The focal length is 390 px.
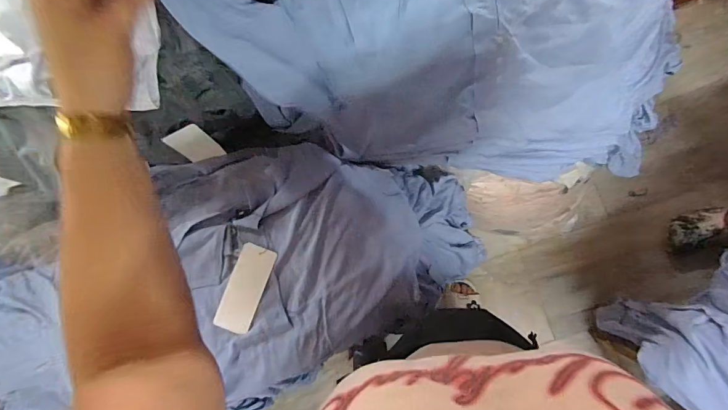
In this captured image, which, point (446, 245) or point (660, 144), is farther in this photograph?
point (660, 144)

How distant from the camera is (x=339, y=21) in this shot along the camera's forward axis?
1.820 feet

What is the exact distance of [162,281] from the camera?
1.035ft

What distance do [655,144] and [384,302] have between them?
1.203 m

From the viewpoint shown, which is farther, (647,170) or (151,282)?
(647,170)

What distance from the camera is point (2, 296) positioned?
612 mm

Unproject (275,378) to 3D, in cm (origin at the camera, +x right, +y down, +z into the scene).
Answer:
(-12.0, 24.0, 54.4)

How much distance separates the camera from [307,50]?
553 mm

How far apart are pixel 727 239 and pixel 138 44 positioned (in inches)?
57.81

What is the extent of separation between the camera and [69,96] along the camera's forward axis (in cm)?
28.7

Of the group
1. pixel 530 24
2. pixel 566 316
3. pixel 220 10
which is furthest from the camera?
pixel 566 316

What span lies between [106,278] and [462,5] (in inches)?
23.08

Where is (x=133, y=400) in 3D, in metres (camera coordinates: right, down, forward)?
(-0.144, 0.123, 0.255)

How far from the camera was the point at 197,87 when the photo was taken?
524 mm

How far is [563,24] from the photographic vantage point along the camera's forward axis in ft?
2.148

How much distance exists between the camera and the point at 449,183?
0.720m

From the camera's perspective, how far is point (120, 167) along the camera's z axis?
306 mm

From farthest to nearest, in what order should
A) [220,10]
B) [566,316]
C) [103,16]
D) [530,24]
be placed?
[566,316]
[530,24]
[220,10]
[103,16]

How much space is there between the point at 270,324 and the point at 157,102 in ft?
1.032

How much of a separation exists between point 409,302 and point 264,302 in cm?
21.2

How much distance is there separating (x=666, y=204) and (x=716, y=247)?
18.4 cm

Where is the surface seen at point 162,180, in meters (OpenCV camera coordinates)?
(-0.310, -0.038, 0.633)

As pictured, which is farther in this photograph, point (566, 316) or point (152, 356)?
point (566, 316)
